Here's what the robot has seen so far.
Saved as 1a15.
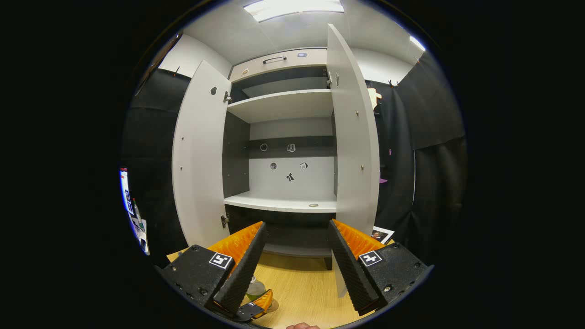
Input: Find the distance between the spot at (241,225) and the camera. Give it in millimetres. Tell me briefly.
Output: 662 millimeters or so.
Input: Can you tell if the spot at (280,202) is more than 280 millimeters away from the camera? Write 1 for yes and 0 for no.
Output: 1
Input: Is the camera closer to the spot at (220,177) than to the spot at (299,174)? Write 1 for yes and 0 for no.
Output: 1
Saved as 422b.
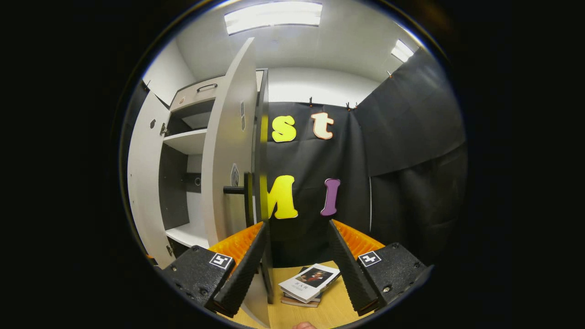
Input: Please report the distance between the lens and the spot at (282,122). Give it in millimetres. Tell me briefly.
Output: Around 827 millimeters.
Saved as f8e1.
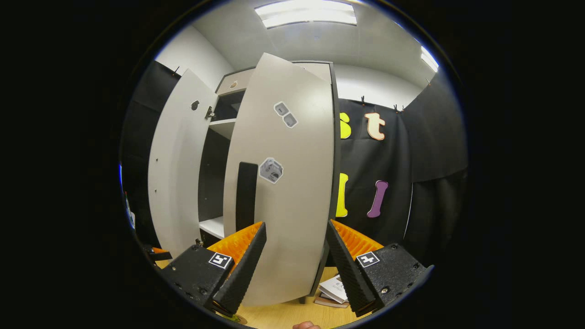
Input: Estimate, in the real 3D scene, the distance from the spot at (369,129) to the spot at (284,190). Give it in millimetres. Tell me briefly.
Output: Around 791 millimeters, point to point.
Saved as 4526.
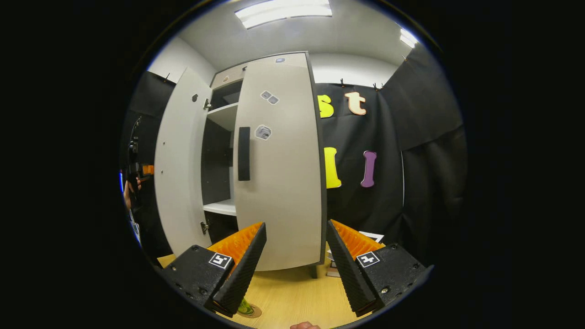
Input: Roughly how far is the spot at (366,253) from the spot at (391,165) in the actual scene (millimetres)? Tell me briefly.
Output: About 973 millimeters, straight-line.
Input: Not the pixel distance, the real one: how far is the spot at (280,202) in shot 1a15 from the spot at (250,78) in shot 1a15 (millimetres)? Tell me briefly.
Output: Straight line: 644 millimeters.
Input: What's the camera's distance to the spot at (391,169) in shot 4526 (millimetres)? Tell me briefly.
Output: About 783 millimeters from the camera.
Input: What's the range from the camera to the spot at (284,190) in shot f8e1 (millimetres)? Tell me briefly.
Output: Somewhere near 276 millimeters.
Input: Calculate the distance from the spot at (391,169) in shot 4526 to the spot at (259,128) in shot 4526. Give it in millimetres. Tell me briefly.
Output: 921 millimeters
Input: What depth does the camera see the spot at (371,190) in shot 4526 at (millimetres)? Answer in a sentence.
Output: That's 816 millimeters.
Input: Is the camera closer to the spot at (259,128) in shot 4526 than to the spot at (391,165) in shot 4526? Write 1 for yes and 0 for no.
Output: 1
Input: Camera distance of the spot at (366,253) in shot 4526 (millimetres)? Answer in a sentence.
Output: The camera is 70 millimeters from the spot at (366,253) in shot 4526.
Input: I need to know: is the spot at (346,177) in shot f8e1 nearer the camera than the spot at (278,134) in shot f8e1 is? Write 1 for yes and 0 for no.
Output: 0
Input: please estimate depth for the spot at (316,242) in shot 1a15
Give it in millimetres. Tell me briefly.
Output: Depth: 519 millimeters.
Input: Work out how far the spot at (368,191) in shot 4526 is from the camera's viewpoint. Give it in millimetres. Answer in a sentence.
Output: I'd estimate 818 millimeters.
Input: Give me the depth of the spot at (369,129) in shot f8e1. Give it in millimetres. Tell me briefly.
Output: Roughly 744 millimeters.
